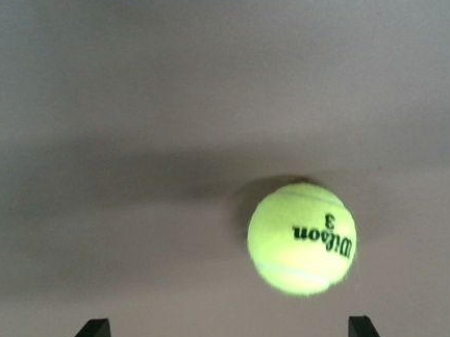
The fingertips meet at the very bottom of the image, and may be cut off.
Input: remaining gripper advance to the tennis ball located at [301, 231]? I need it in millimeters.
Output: 67 millimeters
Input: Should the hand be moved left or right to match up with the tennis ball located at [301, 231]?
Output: Right
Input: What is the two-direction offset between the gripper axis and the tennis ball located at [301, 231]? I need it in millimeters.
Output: 37 millimeters to the right / 22 millimeters up
